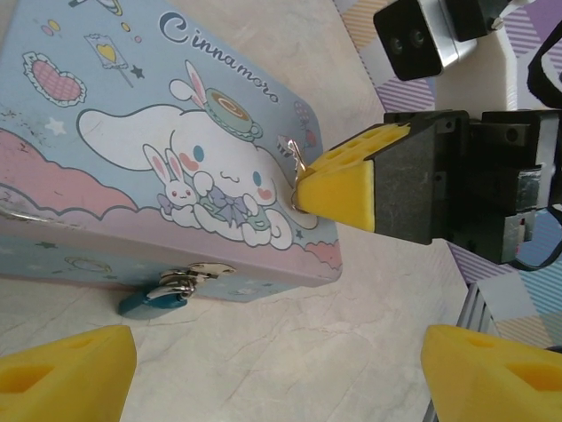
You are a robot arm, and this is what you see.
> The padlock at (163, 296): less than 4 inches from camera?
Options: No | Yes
No
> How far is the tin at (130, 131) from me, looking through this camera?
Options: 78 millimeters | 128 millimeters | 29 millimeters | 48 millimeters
128 millimeters
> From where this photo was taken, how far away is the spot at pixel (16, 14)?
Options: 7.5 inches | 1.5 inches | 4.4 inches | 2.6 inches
4.4 inches
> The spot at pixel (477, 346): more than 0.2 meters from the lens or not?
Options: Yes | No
No
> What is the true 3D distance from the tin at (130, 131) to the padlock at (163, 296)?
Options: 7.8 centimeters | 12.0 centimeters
7.8 centimeters
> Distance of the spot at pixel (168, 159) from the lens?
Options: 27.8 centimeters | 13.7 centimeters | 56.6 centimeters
13.7 centimeters
